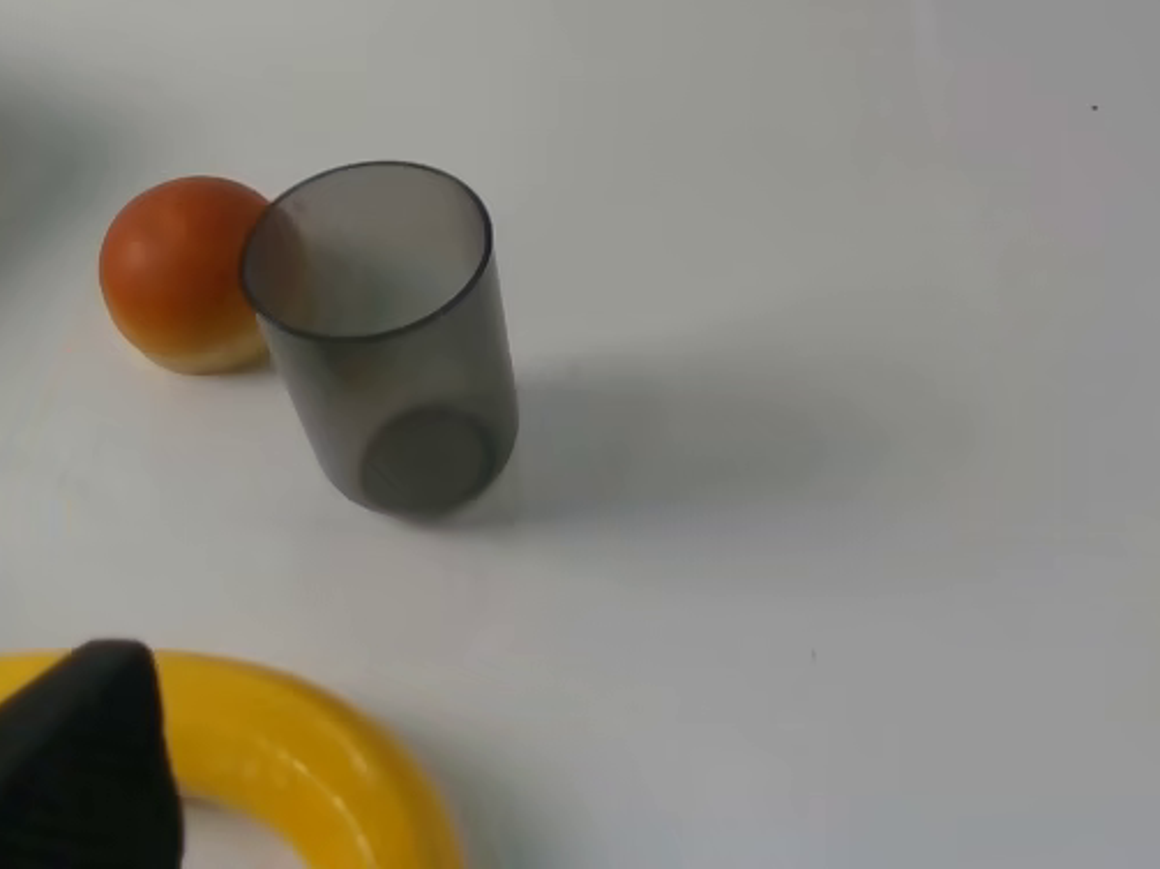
<question>Estimate the distance between the camera and the cup at (386, 342). [centimetres] No need to be exact. Just the number.</question>
<answer>37</answer>
<question>Tell me the width of the cup at (386, 342) in the real world. [centimetres] No need to be exact. Just the number.</question>
<answer>7</answer>
<question>How far does the cup at (386, 342) extend at its longest in centimetres? No need to be exact. Just the number.</question>
<answer>11</answer>
